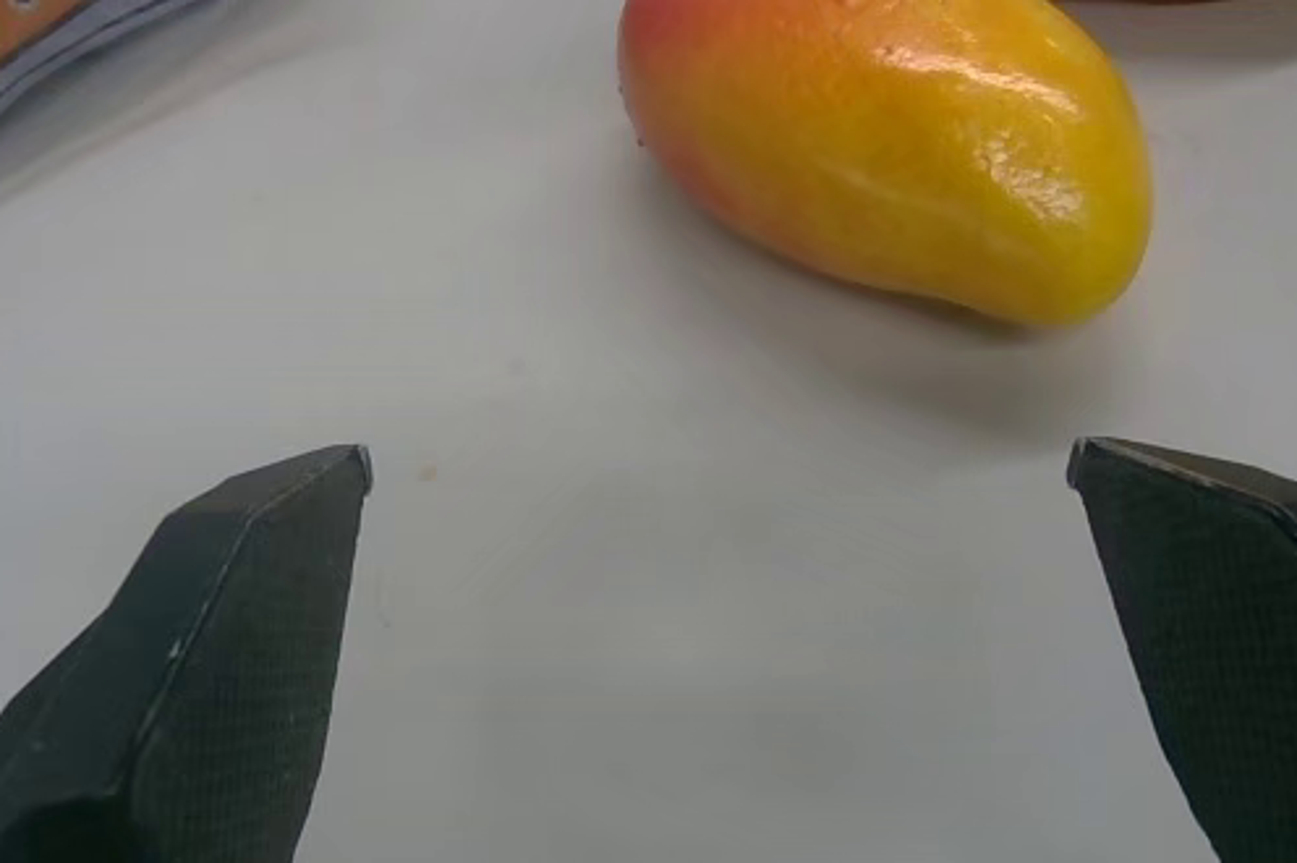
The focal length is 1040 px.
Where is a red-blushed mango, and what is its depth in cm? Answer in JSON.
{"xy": [874, 103], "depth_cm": 15.9}
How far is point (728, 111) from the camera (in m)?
0.173
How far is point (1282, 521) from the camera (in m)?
0.073
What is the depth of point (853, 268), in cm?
17.3
